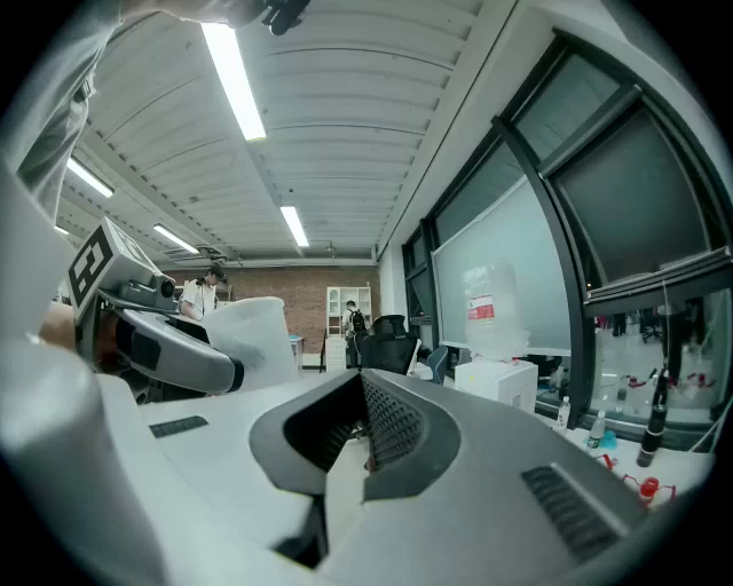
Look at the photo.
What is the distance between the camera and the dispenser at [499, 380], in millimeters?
~505 millimeters
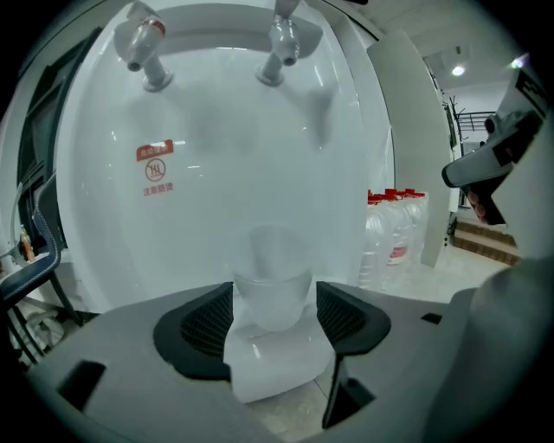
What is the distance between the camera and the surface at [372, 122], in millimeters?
~792 millimeters
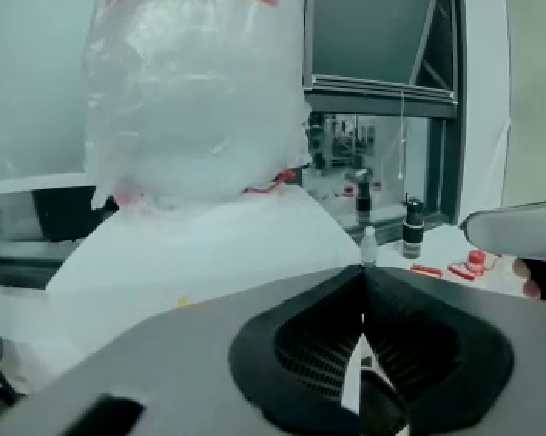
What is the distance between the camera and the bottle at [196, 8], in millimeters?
~152 millimeters
